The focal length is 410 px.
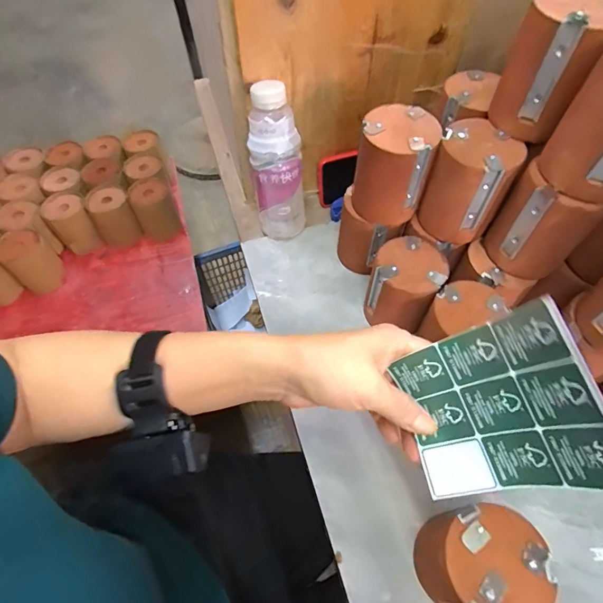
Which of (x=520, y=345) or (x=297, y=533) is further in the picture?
(x=297, y=533)

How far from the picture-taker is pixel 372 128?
401 millimetres

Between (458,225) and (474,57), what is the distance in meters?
0.265

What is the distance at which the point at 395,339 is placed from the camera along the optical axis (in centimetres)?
29.5

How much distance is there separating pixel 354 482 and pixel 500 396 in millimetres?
215

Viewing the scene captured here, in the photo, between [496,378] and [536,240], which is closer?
[496,378]

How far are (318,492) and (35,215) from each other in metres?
0.768

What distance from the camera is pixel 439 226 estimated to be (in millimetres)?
443

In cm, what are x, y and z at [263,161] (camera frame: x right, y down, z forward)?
(-4.7, -17.1, 49.8)

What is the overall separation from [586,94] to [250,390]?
34.9cm

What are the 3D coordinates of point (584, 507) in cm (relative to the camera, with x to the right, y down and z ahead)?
(28.2, 20.5, 40.4)

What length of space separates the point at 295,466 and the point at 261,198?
1.205 ft

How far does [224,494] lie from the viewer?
542 mm

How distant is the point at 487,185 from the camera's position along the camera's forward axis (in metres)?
0.390

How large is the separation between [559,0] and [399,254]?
0.247 metres

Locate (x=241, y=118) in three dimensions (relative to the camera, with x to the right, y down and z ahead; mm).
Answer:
(-77, -233, 518)

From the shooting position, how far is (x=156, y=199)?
2.820 feet

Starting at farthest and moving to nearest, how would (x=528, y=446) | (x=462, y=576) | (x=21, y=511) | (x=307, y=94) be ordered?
(x=307, y=94) → (x=462, y=576) → (x=528, y=446) → (x=21, y=511)

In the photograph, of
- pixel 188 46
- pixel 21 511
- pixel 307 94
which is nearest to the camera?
pixel 21 511

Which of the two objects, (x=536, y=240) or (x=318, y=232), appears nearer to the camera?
(x=536, y=240)

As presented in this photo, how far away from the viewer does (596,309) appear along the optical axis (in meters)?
0.377

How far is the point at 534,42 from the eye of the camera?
1.113 ft

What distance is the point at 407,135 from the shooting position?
0.398 m
